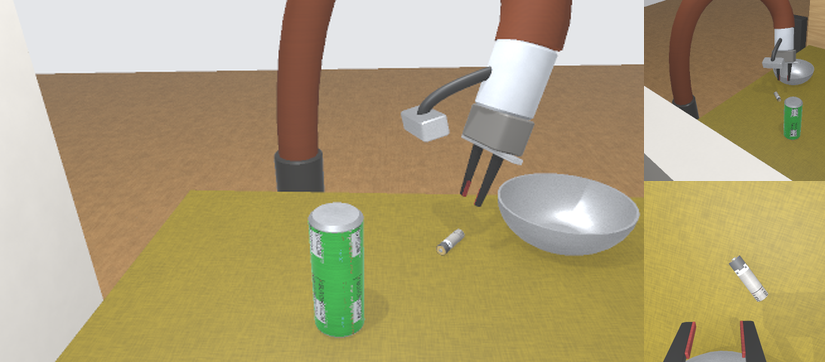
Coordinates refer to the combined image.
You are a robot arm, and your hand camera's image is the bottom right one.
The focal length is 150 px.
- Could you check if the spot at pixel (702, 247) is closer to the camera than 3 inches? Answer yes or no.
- No
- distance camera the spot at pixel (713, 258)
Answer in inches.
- About 6.5 inches
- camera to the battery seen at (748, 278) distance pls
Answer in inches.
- About 6.0 inches
